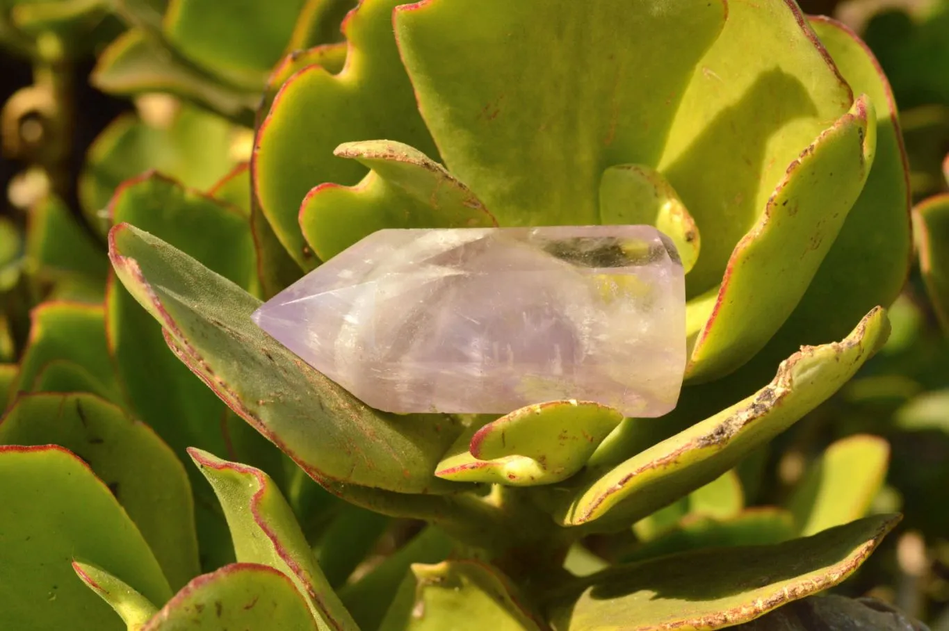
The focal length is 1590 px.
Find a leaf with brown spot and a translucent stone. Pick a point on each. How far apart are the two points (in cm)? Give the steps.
Leaf with brown spot: pixel (275, 378), depth ≈ 23.1 cm
Translucent stone: pixel (496, 317), depth ≈ 24.5 cm
Gap in the image plane ≈ 3.3 cm
Depth gap = 24.5 − 23.1 = 1.4 cm
Straight-line distance = √(gap in the image plane² + depth gap²) = √(3.3² + 1.4²) = 3.6 cm
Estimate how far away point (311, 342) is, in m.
0.245
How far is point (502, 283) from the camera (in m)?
0.247
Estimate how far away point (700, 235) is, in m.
0.273
